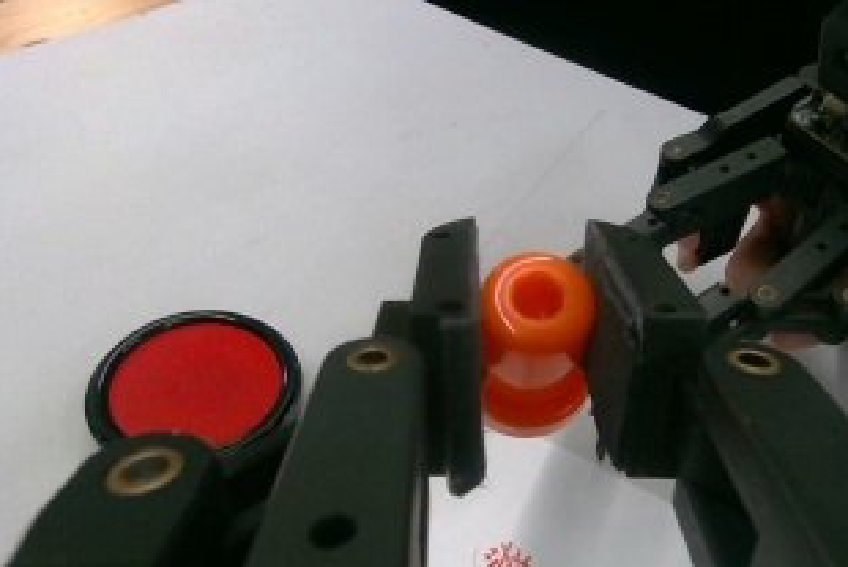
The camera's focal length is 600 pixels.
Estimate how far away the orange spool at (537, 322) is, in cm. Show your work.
True size ≈ 3.2 cm
Endpoints: (537, 253), (537, 434)
Size in pixels = 434 − 253 = 181 px
Distance from the camera = focal length × true size / size in pixels = 600 × 3.2 / 181 = 10.6 cm
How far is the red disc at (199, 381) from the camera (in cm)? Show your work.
True size ≈ 5.5 cm
Endpoints: (116, 371), (279, 392)
Size in pixels = √((279 − 116)² + (392 − 371)²) = 164 px
Distance from the camera = focal length × true size / size in pixels = 600 × 5.5 / 164 = 20.1 cm
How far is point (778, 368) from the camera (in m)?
0.075
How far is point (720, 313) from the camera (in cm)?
16.6
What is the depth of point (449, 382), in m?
0.082
